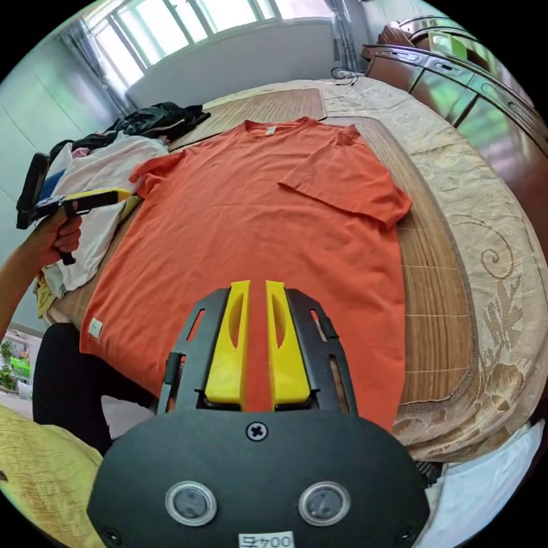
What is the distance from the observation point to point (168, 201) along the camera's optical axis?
0.44 metres

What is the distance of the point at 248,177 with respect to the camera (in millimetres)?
397

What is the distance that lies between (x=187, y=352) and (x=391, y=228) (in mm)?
318

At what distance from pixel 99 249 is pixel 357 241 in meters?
0.68

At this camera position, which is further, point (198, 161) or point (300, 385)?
point (198, 161)

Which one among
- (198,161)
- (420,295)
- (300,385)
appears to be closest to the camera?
(300,385)

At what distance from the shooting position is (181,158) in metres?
0.55

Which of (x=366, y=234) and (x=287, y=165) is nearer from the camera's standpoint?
(x=366, y=234)

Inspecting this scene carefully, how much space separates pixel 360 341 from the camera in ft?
0.66

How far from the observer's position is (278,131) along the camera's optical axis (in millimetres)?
491

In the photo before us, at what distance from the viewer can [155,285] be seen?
0.31m

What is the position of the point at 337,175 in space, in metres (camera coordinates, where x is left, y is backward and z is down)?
(-0.134, -0.347, -0.208)

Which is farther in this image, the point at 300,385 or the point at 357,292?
the point at 357,292

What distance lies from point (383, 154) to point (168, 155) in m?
0.68

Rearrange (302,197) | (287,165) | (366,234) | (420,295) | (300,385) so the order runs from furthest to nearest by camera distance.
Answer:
(287,165)
(302,197)
(366,234)
(420,295)
(300,385)

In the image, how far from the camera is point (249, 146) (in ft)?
1.57

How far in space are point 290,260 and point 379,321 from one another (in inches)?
5.94

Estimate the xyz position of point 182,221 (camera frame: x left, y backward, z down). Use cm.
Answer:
(20.5, -37.7, -12.3)

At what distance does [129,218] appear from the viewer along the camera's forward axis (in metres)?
0.47

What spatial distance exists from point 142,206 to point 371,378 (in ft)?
2.14

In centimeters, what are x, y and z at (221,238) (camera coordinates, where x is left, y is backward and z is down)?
(9.4, -32.2, -6.5)

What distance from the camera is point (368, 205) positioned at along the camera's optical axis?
0.928 feet

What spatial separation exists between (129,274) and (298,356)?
438 millimetres
